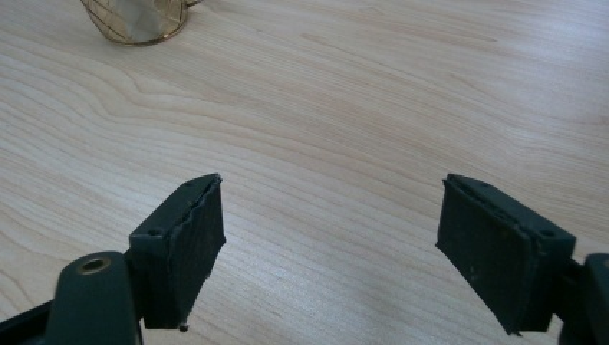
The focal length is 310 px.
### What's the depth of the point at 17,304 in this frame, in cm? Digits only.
13.7

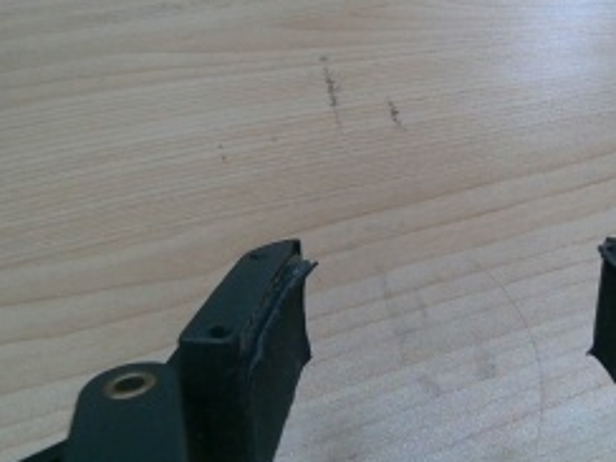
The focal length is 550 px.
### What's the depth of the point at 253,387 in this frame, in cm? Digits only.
7.6

